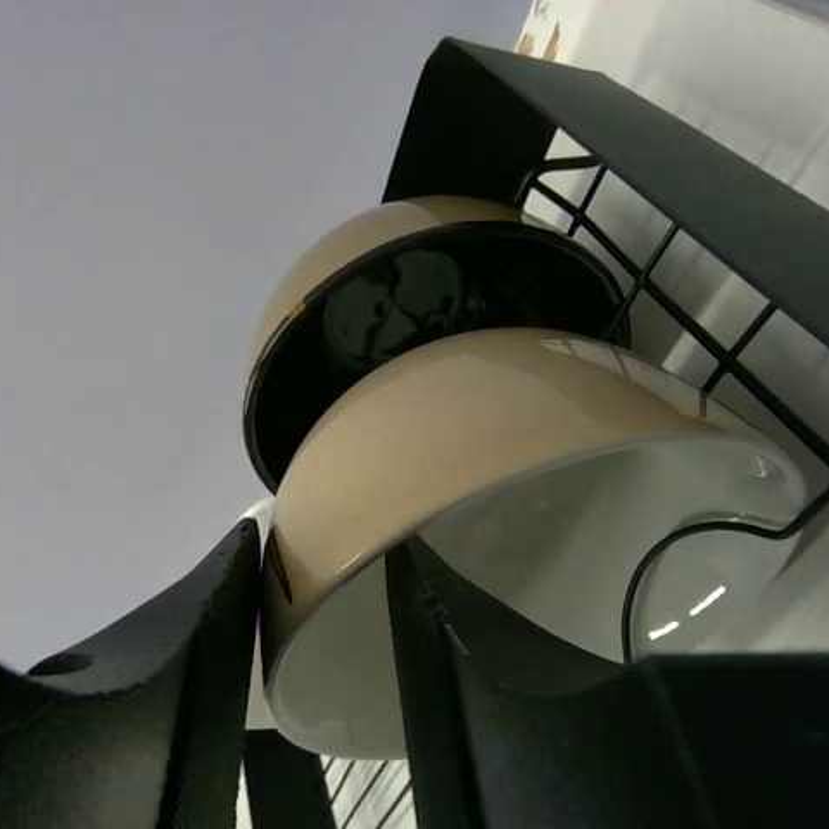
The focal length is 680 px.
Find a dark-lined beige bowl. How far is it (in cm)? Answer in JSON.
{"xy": [417, 272], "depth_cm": 21.0}
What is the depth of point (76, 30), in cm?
26.4
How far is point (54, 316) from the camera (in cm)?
35.2
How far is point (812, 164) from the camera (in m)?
0.160
